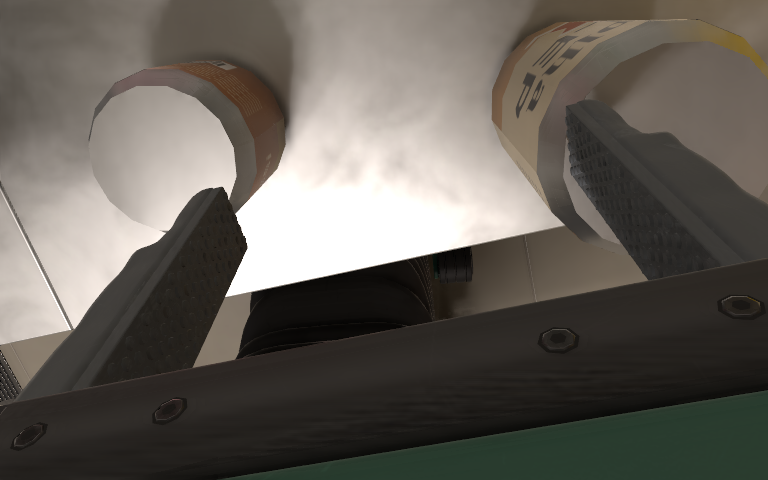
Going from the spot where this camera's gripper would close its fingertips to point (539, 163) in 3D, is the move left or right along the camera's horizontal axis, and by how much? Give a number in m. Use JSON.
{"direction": "right", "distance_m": 0.056}

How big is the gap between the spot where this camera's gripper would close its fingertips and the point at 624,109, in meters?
0.085

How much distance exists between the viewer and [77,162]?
370mm

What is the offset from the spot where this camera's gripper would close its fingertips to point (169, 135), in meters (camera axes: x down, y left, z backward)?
(-0.030, 0.106, -0.084)

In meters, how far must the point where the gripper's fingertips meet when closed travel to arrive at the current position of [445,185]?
0.184

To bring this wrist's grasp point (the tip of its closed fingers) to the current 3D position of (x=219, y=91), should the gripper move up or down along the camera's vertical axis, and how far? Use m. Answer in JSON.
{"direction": "up", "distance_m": 0.052}

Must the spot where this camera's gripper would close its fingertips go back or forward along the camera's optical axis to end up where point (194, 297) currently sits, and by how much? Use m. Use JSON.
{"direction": "back", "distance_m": 0.034}

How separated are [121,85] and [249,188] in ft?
0.250

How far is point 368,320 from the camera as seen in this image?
71.5 centimetres

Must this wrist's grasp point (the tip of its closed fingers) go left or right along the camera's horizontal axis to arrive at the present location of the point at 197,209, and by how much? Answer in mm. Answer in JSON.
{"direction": "left", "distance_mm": 60}

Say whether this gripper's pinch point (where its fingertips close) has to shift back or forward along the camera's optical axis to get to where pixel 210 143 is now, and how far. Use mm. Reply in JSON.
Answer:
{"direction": "forward", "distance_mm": 85}

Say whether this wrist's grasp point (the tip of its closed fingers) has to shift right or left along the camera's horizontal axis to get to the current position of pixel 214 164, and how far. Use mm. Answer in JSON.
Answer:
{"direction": "left", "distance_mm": 86}

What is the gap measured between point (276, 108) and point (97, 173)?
10.8cm

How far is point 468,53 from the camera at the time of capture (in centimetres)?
33.5

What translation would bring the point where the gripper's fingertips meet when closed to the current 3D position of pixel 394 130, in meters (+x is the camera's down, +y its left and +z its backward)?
(-0.049, -0.003, -0.168)

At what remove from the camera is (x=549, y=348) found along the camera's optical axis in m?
0.066

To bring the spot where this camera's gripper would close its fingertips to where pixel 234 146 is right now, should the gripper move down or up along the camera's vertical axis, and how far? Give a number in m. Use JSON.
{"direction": "up", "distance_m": 0.025}

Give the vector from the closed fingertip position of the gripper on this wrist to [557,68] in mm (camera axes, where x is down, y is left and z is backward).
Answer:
(-48, -64, -38)

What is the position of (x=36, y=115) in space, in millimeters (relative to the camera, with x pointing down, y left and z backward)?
(-79, 221, -360)

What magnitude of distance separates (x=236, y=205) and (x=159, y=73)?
0.072 meters
